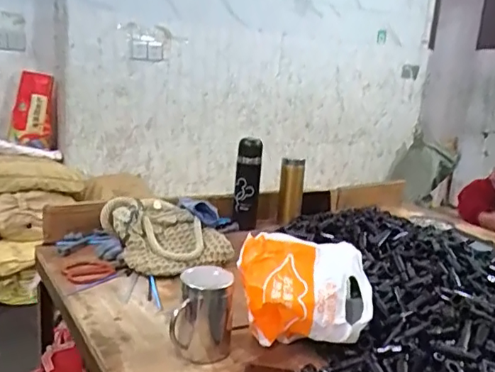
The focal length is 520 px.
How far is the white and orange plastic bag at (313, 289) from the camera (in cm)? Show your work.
Edge pixels: (243, 289), (372, 289)
True size ≈ 19.7 cm
Size in pixels = 372 - 243 = 129 px
Depth = focal length · true size / size in pixels = 520 · 19.7 / 129 = 79.4 cm
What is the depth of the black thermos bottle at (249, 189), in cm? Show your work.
Edge pixels: (251, 137), (243, 230)
True size ≈ 23.8 cm
Size in pixels = √((251 - 243)² + (230 - 137)²) = 93 px
Depth = focal length · true size / size in pixels = 520 · 23.8 / 93 = 133.1 cm
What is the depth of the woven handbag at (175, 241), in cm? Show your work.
Edge pixels: (105, 230), (223, 234)
True size ≈ 25.0 cm
Size in pixels = √((223 - 105)² + (234 - 230)²) = 118 px
Depth = focal length · true size / size in pixels = 520 · 25.0 / 118 = 110.2 cm
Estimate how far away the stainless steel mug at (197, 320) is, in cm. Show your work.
Edge pixels: (203, 265), (198, 363)
True size ≈ 14.5 cm
Size in pixels = √((203 - 198)² + (363 - 265)²) = 98 px
Depth = focal length · true size / size in pixels = 520 · 14.5 / 98 = 76.9 cm
